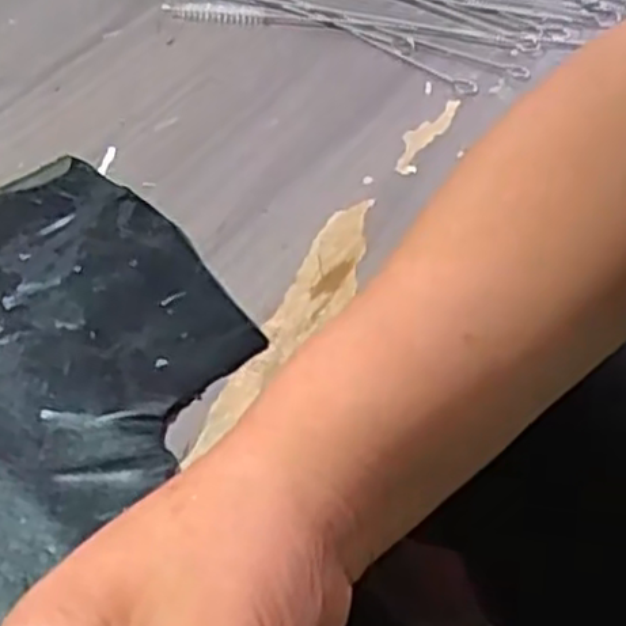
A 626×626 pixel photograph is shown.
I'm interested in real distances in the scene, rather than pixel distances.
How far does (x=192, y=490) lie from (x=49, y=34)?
0.325 m

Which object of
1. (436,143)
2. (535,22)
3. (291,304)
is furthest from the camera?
(535,22)

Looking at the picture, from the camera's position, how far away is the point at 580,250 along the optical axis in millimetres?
290

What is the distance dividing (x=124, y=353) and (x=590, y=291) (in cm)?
17.3

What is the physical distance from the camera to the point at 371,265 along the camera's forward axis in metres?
0.373

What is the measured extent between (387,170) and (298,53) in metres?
0.095

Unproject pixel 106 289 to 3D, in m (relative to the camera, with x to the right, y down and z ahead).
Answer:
(-0.084, -0.010, 0.373)

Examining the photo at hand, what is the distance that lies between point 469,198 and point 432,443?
0.267 ft

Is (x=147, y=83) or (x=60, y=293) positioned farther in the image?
(x=147, y=83)

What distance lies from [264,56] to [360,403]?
25.5 cm

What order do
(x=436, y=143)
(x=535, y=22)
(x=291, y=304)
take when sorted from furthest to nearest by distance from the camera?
(x=535, y=22) > (x=436, y=143) > (x=291, y=304)

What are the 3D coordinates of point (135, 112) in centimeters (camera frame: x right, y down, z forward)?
(-8.7, -9.9, 44.0)

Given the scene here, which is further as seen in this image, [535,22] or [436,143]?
[535,22]

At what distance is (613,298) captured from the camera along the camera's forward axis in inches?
11.83

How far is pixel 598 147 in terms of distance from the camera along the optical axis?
29.9 centimetres

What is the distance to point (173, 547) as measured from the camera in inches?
8.85

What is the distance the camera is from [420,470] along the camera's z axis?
0.268 m

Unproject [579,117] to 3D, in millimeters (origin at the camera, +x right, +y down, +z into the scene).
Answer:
(90, -66, 304)

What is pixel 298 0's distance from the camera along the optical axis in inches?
18.85

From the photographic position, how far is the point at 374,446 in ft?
0.832

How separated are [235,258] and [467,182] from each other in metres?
0.117

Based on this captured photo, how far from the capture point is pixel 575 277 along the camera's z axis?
289mm

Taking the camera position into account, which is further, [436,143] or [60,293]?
[436,143]
